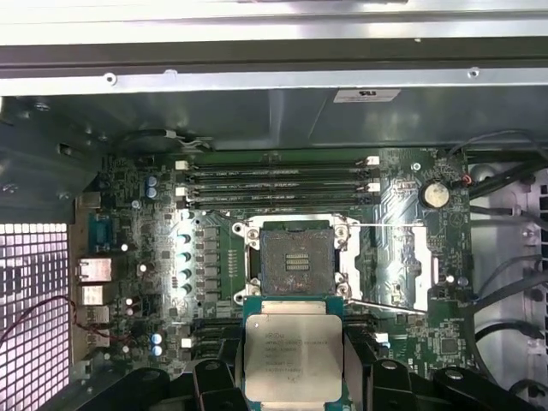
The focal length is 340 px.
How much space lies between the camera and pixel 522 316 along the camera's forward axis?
0.29 m

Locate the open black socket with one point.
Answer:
[297, 261]

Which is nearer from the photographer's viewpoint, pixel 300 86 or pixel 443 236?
pixel 300 86

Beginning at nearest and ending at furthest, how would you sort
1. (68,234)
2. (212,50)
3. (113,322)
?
(212,50), (68,234), (113,322)

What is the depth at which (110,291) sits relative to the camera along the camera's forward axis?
0.845 ft

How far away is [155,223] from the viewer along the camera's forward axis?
27.6 cm

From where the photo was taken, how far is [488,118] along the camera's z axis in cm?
21.0

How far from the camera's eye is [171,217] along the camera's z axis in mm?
276

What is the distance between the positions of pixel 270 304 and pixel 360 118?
0.412ft

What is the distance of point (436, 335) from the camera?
275mm

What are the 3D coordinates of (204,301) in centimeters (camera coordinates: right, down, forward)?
(-5.6, 7.5, 27.4)

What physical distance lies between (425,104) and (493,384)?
0.14 metres

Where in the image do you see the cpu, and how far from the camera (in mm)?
[294, 352], 144 mm

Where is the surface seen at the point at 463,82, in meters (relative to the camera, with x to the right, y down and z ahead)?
(0.074, -0.049, 0.130)

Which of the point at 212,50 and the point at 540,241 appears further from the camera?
the point at 540,241

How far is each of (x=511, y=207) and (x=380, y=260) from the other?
0.13 m

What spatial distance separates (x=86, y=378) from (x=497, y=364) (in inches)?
13.10

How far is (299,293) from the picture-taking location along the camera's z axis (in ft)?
0.89

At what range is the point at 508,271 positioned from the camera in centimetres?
29.0
